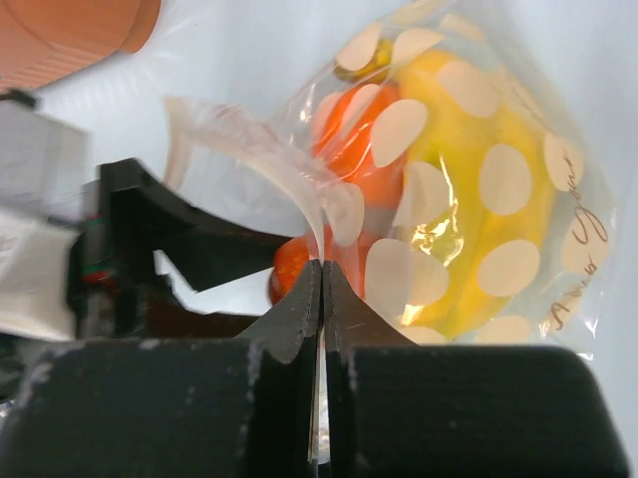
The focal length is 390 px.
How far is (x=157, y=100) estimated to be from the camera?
0.377 m

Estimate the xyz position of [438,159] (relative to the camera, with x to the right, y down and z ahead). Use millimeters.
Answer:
(60, -35, 197)

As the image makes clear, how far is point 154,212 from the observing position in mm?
184

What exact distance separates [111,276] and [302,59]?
0.232 metres

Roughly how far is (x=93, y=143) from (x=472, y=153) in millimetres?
400

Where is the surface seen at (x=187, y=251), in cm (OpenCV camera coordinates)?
(-7.4, 1.3, 21.5)

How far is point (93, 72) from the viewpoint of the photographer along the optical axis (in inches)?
16.21

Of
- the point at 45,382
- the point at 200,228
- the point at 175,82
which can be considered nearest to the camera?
the point at 45,382

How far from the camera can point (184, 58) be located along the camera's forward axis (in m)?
0.360

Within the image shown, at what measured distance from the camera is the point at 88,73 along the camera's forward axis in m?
0.415

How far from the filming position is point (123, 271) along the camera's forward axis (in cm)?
15.9

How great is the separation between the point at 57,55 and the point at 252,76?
0.177 meters

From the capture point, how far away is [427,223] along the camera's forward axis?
0.197 metres

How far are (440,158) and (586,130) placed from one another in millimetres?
114

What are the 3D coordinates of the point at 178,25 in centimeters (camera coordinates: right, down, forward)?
(-13.2, -18.9, 36.1)

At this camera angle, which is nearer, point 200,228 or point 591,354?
point 200,228

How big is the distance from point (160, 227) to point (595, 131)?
260 mm

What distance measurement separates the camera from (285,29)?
31.6 cm

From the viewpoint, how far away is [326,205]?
0.201 metres

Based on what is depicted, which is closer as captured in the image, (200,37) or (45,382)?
(45,382)

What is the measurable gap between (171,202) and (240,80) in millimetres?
186

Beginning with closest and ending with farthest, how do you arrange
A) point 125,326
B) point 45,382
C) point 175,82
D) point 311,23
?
point 45,382 → point 125,326 → point 311,23 → point 175,82

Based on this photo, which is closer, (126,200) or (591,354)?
(126,200)
